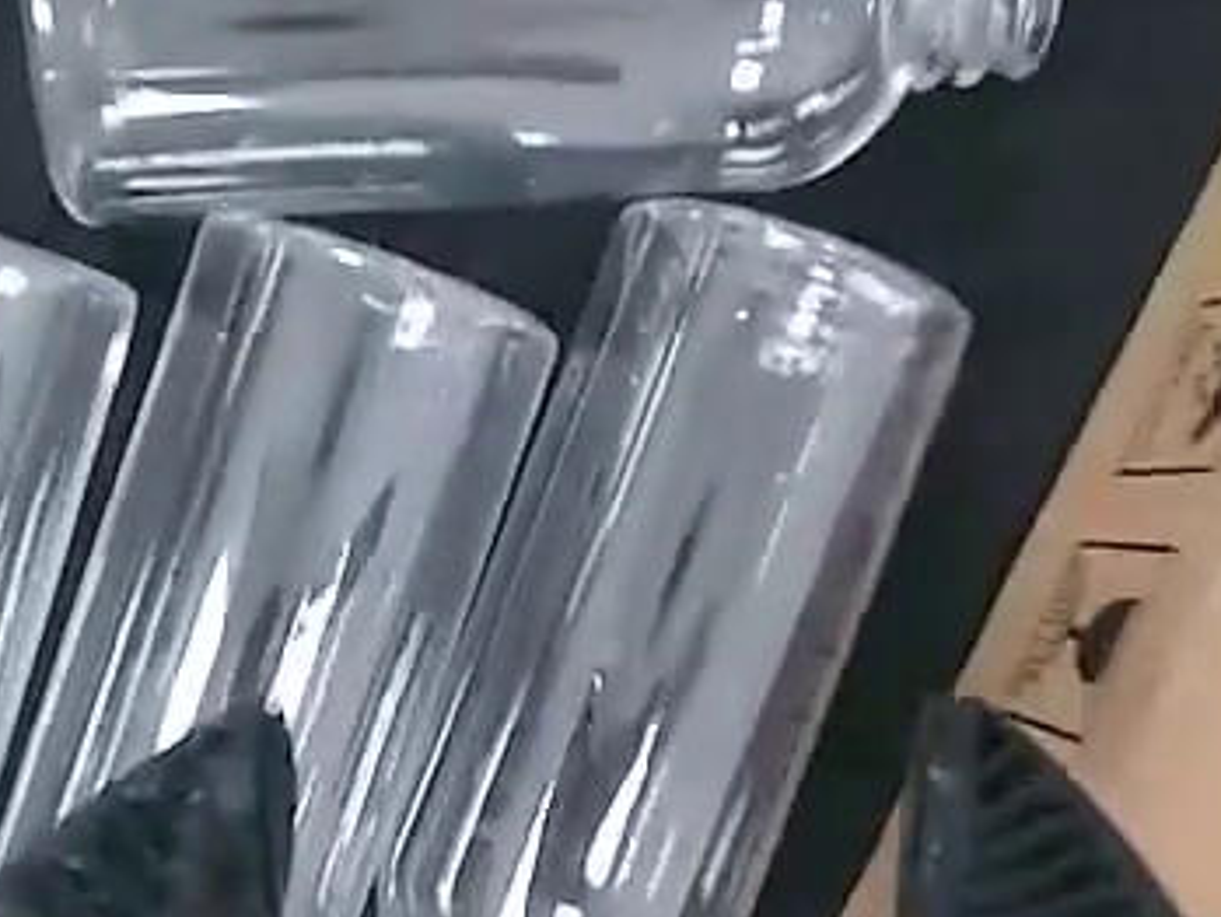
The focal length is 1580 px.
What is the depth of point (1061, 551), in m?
0.193
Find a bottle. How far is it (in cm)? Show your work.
Position in the image: (743, 407)
Opposite edges: (475, 647), (799, 769)
Apparent span = sqrt((799 - 475)^2 + (769 - 647)^2) = 346 px
Real span: about 4.0 cm
Depth = focal length * real span / apparent span = 1580 * 4.0 / 346 = 18.3 cm
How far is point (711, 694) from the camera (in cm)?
17.6
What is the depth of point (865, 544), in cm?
18.1
